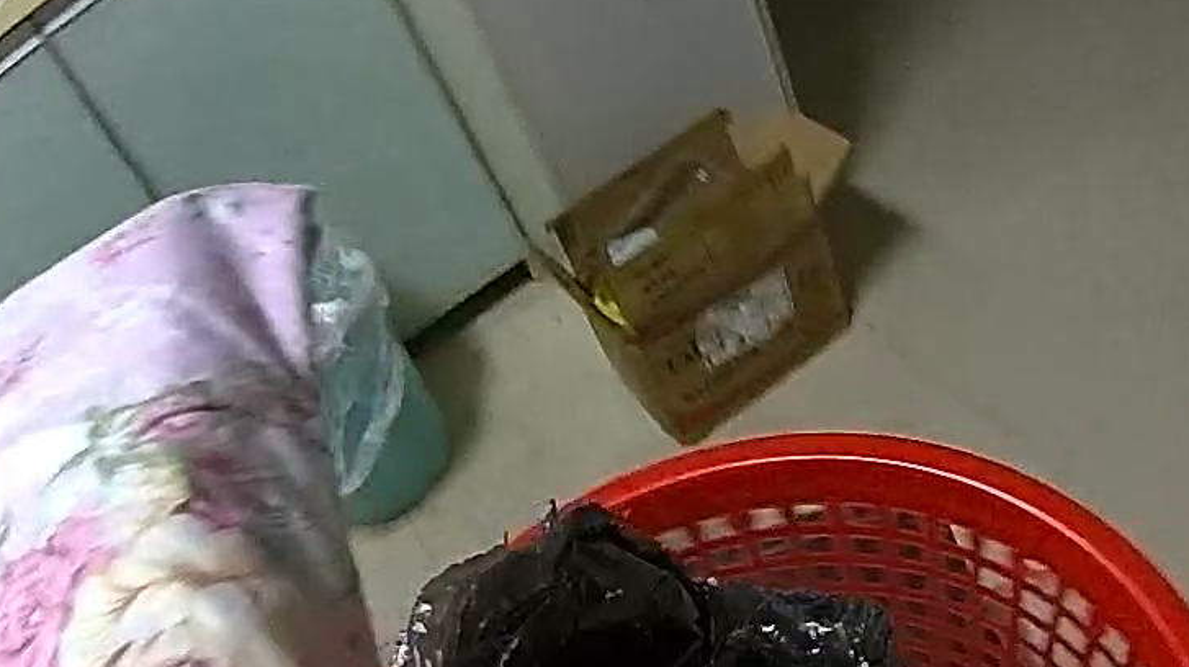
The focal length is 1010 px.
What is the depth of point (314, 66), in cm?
111.6
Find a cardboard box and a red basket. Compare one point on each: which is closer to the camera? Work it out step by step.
Cardboard box: at (700, 273), depth ≈ 105.0 cm
Red basket: at (1009, 590), depth ≈ 23.5 cm
Depths: 23.5 < 105.0
Closer to the camera: red basket
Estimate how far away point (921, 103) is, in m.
1.46
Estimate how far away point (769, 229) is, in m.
1.06
